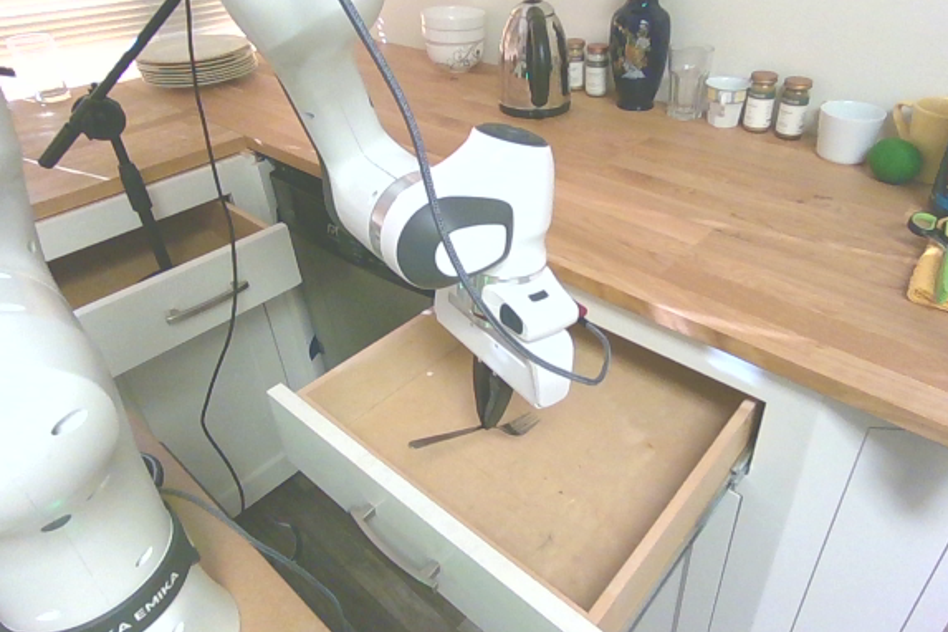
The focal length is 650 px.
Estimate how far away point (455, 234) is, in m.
0.523
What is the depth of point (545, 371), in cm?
60.6
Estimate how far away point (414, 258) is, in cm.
52.0
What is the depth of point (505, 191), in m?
0.559
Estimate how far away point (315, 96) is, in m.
0.523
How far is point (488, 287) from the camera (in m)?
0.612
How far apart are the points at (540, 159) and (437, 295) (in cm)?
23.6
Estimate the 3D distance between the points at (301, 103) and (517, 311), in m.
0.256
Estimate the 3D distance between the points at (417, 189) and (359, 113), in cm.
9.4
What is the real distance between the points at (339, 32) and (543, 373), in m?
0.344
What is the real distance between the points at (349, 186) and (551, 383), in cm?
26.1
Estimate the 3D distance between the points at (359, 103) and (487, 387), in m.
0.331
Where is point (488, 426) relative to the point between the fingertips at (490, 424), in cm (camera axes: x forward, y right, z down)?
-1.6, -0.1, -0.2
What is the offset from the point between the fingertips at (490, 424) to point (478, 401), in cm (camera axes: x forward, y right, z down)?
-1.5, -1.2, -3.0
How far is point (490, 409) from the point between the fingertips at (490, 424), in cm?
4.0
